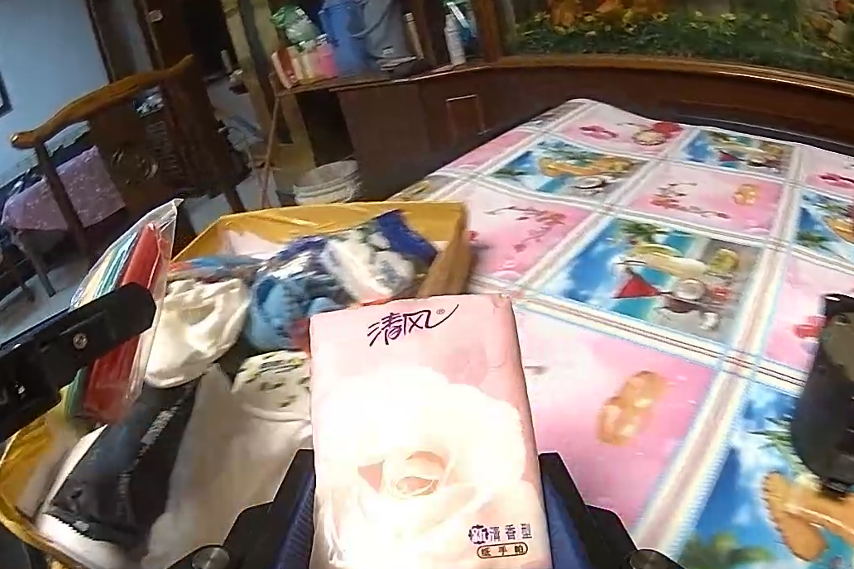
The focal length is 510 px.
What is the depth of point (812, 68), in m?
0.835
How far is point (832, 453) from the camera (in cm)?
15.5
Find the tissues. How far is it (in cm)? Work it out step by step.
Position in the image: (424, 446)
Edge pixels: (314, 457), (534, 445)
Size in pixels = sqrt((534 - 314)**2 + (457 - 445)**2) = 220 px
Actual size ~ 4.8 cm
Depth = focal length * actual size / size in pixels = 510 * 4.8 / 220 = 11.1 cm
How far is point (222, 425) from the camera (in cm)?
22.1
